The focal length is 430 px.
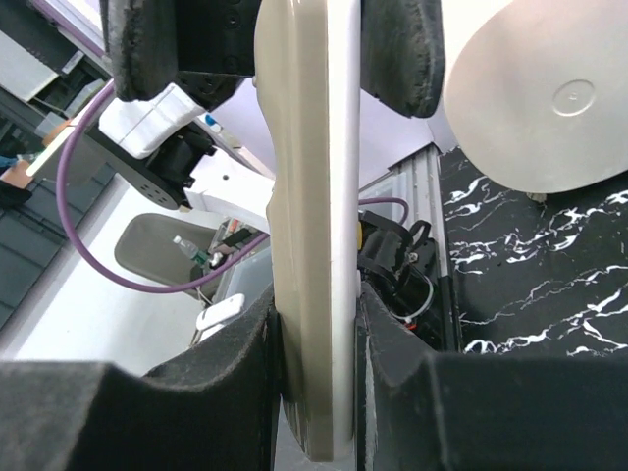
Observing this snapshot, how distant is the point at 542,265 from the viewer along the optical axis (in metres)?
0.450

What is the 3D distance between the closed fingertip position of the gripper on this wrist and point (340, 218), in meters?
0.062

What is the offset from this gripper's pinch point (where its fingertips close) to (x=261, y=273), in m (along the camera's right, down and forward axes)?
(-0.111, 0.060, 0.756)

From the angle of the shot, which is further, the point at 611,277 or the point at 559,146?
the point at 559,146

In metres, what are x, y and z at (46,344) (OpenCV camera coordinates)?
(-1.133, 0.466, 1.867)

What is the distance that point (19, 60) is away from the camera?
9.475ft

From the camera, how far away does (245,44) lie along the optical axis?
0.526 feet

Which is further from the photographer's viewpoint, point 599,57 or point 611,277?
point 611,277

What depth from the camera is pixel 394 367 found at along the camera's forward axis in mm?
73

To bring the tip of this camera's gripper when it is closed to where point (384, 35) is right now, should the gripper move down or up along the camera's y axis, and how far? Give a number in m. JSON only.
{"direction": "up", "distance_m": 0.077}

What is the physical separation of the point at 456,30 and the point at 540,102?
10.4 cm

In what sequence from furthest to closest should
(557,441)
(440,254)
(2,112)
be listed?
(2,112), (440,254), (557,441)

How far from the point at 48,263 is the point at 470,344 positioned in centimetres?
215.1

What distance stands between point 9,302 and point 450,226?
2036 mm

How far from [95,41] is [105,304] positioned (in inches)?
66.30

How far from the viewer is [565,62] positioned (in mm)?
357

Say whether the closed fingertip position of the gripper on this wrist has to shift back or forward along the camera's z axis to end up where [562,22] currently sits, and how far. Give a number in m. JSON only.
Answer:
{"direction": "forward", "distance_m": 0.185}

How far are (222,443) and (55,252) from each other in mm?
2383

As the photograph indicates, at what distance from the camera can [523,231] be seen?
0.496 meters

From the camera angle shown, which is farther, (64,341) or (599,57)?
(64,341)

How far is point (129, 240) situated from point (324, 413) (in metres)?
2.023

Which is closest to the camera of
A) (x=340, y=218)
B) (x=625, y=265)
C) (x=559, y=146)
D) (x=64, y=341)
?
(x=340, y=218)

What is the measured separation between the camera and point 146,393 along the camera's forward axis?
1.74 inches

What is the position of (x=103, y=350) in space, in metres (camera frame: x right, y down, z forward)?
(-0.961, 0.529, 2.001)

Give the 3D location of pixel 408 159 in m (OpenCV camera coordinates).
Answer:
(0.175, -0.140, 0.774)

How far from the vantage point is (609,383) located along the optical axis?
3.1 centimetres

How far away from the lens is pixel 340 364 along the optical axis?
100 millimetres
